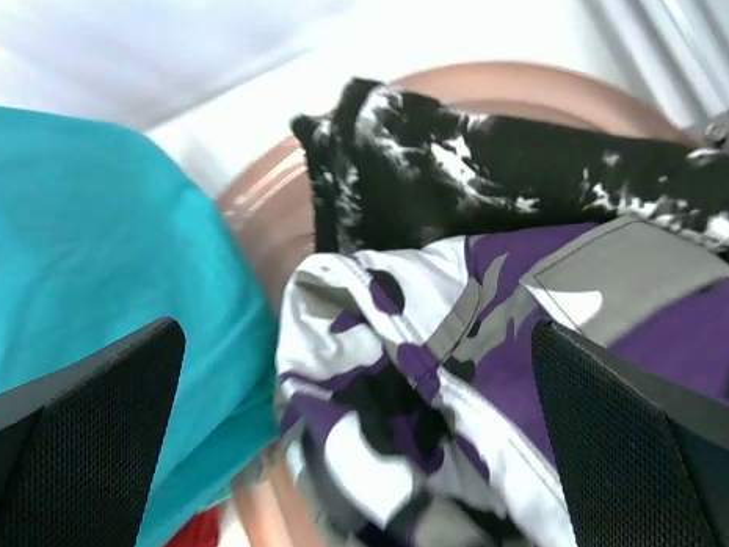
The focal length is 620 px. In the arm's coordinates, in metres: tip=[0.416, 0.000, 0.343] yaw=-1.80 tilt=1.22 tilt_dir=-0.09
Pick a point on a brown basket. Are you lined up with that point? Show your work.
Brown basket: at (265, 185)
Where the gripper would land if it went straight down: (498, 384)
Offset right in the picture ≈ -0.195 m
Offset up in the picture ≈ 0.177 m
Picture right, in the arm's axes = (cos(yaw), sin(yaw)) = (cos(-1.80), sin(-1.80)) = (-0.227, -0.974)
Picture up, in the arm's axes = (-sin(yaw), cos(yaw)) = (0.974, -0.227)
Move = offset right × picture right + offset up × picture up = -0.195 × (-0.227, -0.974) + 0.177 × (0.974, -0.227) = (0.217, 0.150) m
New position = tip + move = (0.416, 0.000) + (0.217, 0.150) = (0.633, 0.150) m
Length of the move = √(0.217² + 0.150²) = 0.264 m
Lined up (within 0.02 m)? 0.264 ≥ 0.02, so no
